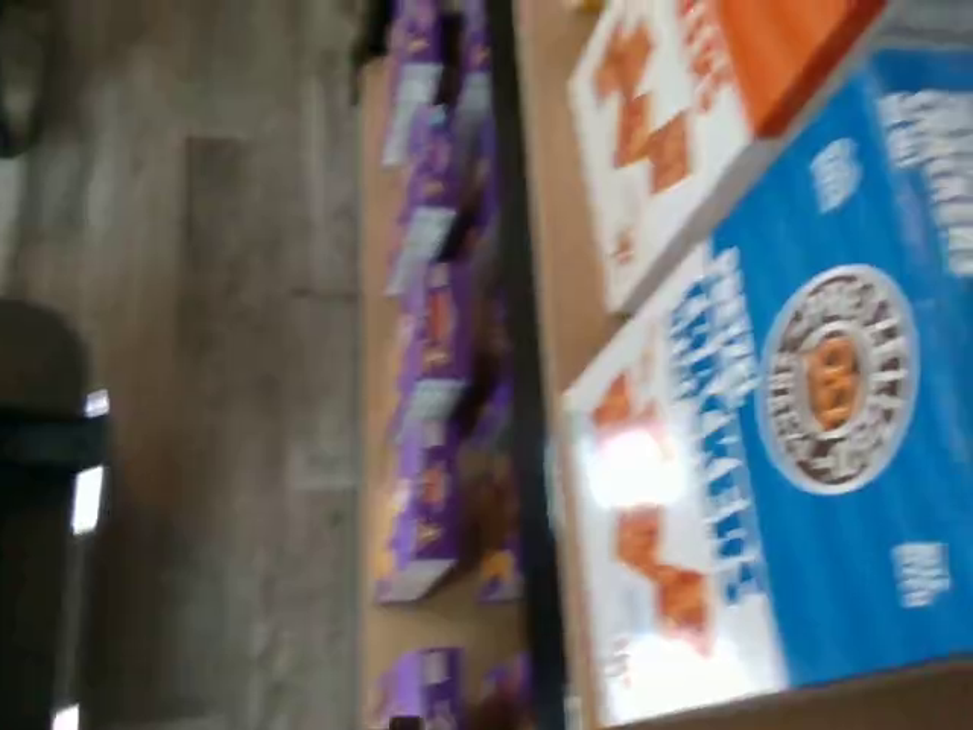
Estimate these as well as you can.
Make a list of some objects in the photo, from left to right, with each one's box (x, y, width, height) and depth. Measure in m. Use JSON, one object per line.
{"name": "purple snack box", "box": [376, 421, 85, 183], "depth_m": 0.840}
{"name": "purple snack box", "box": [389, 648, 73, 82], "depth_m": 0.789}
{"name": "purple snack box", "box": [400, 262, 73, 165], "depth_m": 0.920}
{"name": "purple snack box", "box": [471, 370, 41, 80], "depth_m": 1.025}
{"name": "purple snack box", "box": [482, 654, 50, 65], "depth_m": 0.902}
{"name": "blue cracker box", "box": [564, 50, 409, 675], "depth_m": 0.255}
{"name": "orange cracker box", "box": [569, 0, 328, 313], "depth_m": 0.381}

